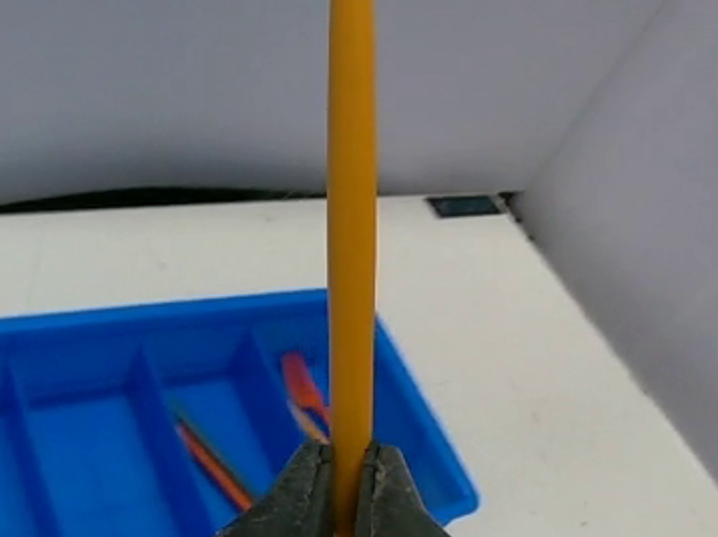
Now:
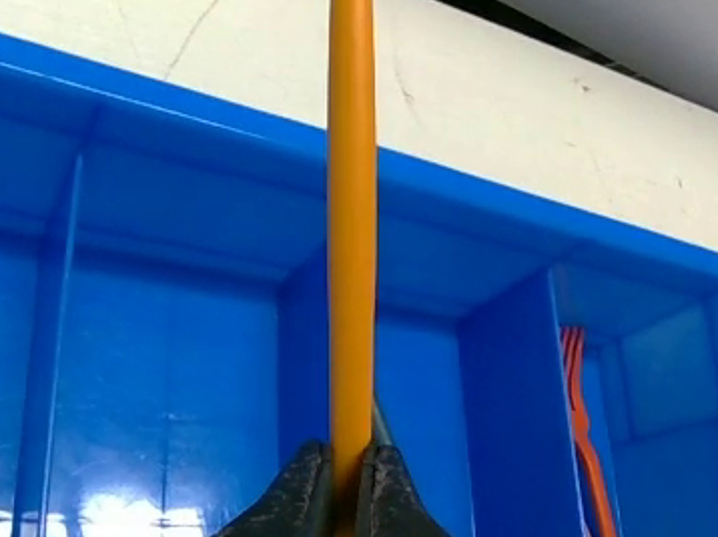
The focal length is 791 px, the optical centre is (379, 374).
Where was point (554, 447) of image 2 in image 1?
[285, 409]
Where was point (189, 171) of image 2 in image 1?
[59, 348]
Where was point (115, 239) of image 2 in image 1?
[35, 393]
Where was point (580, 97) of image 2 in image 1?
[268, 224]
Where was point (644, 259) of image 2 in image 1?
[298, 305]
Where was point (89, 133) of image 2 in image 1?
[11, 348]
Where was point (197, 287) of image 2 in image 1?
[83, 402]
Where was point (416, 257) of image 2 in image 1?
[185, 347]
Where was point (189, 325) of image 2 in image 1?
[86, 421]
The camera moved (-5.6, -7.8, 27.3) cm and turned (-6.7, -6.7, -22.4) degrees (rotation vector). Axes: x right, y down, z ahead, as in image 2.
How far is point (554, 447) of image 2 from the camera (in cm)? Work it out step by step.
Match in image 1: (285, 409)
Lens distortion: small
Without the rotation = (285, 409) rotated by (6.7, 6.7, 22.4) degrees = (387, 298)
Shift in x = 387 − 554 = -167 px
Pixels from centre = 387 − 379 = 8 px
Depth = (focal length × move right − pixels from centre × move ahead) ÷ shift = (791 × (-5.6) − 8 × 27.3) ÷ (-167) = (-4429.6 − 218.4) ÷ (-167) = -4648 ÷ (-167) = 27.8 cm
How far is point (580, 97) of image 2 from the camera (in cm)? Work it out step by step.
Match in image 1: (268, 224)
Lens distortion: small
Without the rotation = (268, 224) rotated by (6.7, 6.7, 22.4) degrees = (442, 115)
Shift in x = 442 − 580 = -138 px
Pixels from centre = 442 − 379 = 63 px
Depth = (focal length × move right − pixels from centre × move ahead) ÷ shift = (791 × (-5.6) − 63 × 27.3) ÷ (-138) = (-4429.6 − 1719.9) ÷ (-138) = -6149.5 ÷ (-138) = 44.6 cm
